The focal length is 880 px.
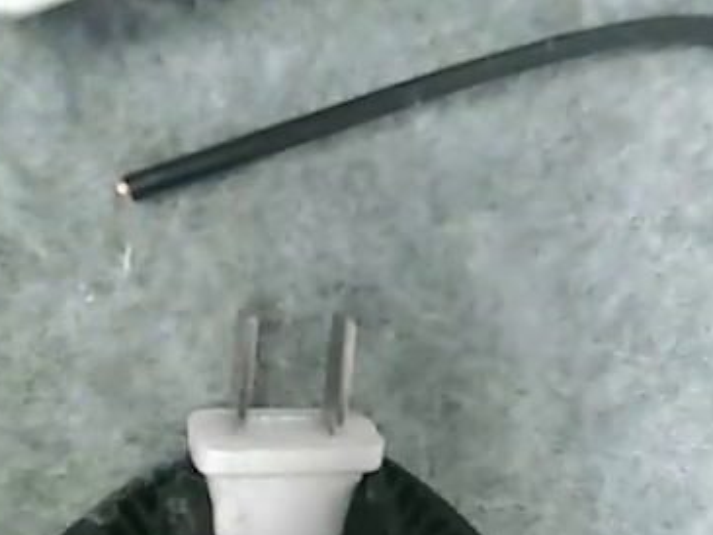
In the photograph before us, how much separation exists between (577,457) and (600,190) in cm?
4.3

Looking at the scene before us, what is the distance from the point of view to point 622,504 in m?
0.148

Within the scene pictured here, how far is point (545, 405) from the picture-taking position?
0.137m

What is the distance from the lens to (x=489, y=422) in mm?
134

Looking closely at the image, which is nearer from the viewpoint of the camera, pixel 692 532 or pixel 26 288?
pixel 26 288

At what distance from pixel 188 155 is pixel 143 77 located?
1.0cm

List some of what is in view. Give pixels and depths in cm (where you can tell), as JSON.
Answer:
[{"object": "black cord", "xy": [473, 65]}, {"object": "white two-prong plug", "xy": [282, 461], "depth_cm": 10.8}]

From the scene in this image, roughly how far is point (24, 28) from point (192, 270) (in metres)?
0.033

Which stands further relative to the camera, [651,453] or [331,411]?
[651,453]

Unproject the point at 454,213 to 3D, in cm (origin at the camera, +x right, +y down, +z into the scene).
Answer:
(1.4, -0.7, 12.4)

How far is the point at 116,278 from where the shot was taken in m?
0.108

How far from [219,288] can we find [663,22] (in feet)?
0.233

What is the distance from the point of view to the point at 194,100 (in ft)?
0.351

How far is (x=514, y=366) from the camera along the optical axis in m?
0.133

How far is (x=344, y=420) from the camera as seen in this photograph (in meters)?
0.114

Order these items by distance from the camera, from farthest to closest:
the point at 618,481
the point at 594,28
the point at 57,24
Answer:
the point at 618,481, the point at 594,28, the point at 57,24

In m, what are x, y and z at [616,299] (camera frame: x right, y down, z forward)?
(0.040, 0.005, 0.137)

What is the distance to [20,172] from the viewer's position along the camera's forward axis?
10.1cm
